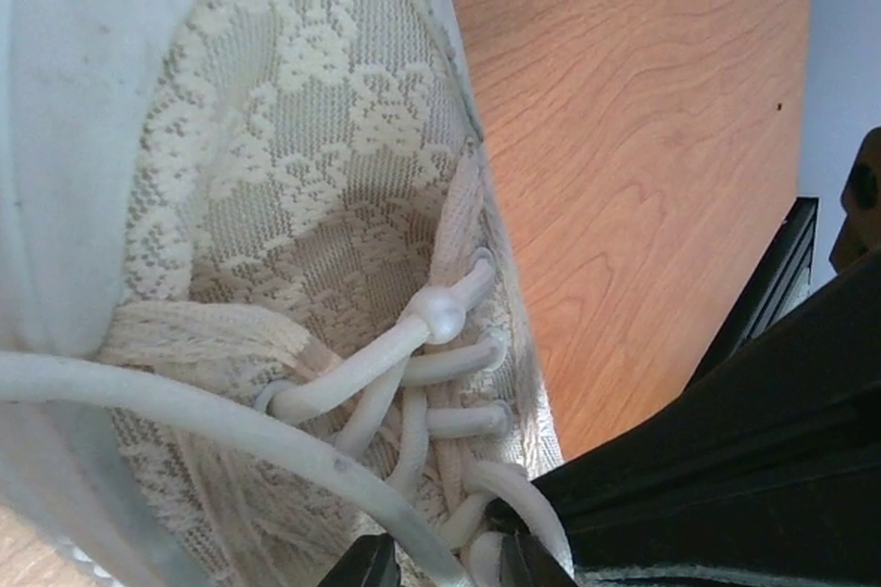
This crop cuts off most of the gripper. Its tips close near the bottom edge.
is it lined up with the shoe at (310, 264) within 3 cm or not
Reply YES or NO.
NO

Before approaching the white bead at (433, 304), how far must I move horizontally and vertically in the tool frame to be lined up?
The gripper should go 0.3 cm to the left and 4.0 cm up.

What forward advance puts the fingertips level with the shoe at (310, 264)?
2.6 cm along the approach axis.

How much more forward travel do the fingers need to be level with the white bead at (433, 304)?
1.6 cm ahead.

